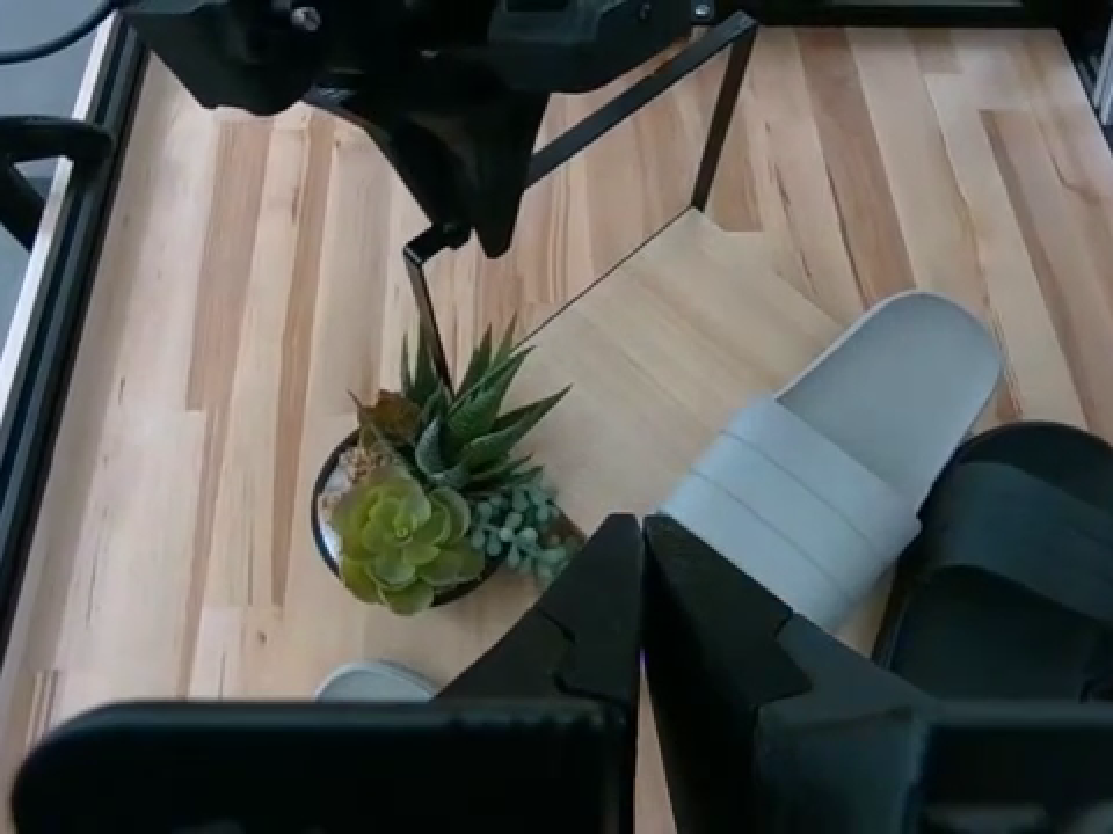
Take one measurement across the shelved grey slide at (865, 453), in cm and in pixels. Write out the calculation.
True size ≈ 8.1 cm
Edges: (786, 388), (922, 500)
Apparent size = √((922 - 786)² + (500 - 388)²) = 176 px
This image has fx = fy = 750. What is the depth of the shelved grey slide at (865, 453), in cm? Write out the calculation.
Depth = focal length · true size / apparent size = 750 · 8.1 / 176 = 34.5 cm
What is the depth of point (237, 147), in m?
0.53
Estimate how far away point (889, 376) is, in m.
0.38
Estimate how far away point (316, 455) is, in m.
0.44
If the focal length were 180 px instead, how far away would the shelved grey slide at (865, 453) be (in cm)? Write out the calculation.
Depth = focal length · true size / apparent size = 180 · 8.1 / 176 = 8.3 cm
